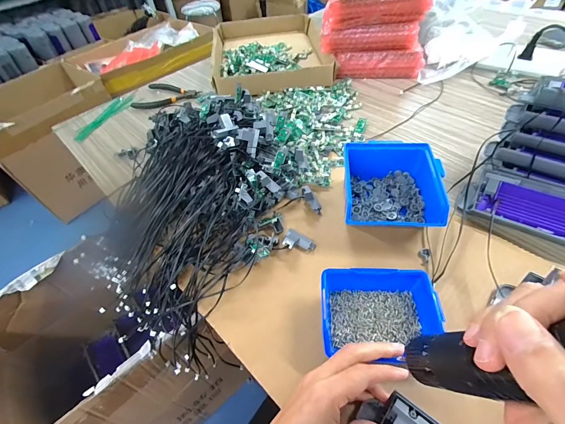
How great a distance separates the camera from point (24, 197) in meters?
1.379

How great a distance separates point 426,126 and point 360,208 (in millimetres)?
276

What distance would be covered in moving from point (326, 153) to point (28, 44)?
1.776 m

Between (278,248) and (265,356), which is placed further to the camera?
(278,248)

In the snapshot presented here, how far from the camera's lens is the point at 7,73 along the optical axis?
130.3 centimetres

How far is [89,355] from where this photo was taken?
81.2cm

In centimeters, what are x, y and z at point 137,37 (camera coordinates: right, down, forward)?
(-84.6, -101.4, 171.4)

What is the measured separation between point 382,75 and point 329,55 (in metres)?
0.133

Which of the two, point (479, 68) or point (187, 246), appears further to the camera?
point (479, 68)

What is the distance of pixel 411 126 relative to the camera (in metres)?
0.559

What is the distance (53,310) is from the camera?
0.762 metres

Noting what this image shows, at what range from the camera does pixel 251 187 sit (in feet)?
1.336

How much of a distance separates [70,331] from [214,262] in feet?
2.519

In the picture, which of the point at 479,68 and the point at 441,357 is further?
the point at 479,68

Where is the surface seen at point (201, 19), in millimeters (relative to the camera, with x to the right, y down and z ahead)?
(-632, -1493, 2283)

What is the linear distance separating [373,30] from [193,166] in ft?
1.641

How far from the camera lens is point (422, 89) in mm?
637

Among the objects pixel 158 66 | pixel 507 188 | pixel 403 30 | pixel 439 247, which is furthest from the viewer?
pixel 158 66

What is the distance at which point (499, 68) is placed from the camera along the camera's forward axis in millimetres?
661

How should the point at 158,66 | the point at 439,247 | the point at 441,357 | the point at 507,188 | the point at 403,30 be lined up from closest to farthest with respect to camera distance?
1. the point at 441,357
2. the point at 439,247
3. the point at 507,188
4. the point at 403,30
5. the point at 158,66

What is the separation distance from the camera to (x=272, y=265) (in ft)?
1.232

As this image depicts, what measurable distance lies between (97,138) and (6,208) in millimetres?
1228

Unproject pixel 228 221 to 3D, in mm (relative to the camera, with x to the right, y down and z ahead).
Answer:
(-71, 13, 384)
